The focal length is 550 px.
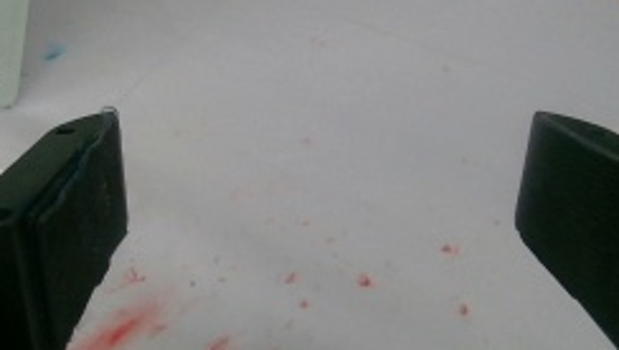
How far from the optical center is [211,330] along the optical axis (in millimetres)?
182

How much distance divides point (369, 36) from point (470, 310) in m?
0.171

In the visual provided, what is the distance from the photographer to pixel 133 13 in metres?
0.289

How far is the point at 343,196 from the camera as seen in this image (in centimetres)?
23.1

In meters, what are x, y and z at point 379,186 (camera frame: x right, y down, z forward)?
(0.030, 0.004, 0.240)

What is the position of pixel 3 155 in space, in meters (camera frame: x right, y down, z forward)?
(-0.120, -0.007, 0.210)

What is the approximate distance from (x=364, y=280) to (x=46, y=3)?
0.220m

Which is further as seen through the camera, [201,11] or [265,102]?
[201,11]

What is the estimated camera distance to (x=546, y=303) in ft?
0.712

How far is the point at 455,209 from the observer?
240mm

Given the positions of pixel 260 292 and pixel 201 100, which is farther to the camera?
pixel 201 100

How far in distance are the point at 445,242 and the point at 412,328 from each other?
0.142 feet

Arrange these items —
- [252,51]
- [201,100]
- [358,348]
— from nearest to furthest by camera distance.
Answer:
[358,348], [201,100], [252,51]

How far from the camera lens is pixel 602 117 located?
30.7cm

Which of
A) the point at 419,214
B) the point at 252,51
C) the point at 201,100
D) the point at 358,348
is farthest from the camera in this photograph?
the point at 252,51

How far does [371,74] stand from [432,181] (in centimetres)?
7.5

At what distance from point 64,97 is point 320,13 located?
0.158 meters

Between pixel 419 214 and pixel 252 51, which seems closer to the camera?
pixel 419 214

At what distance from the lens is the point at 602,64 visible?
0.346m

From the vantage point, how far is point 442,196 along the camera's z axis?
0.243 meters

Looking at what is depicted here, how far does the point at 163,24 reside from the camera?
11.35 inches

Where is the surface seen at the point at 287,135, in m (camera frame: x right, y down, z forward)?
(-0.010, -0.018, 0.249)

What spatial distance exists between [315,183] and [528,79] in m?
0.161
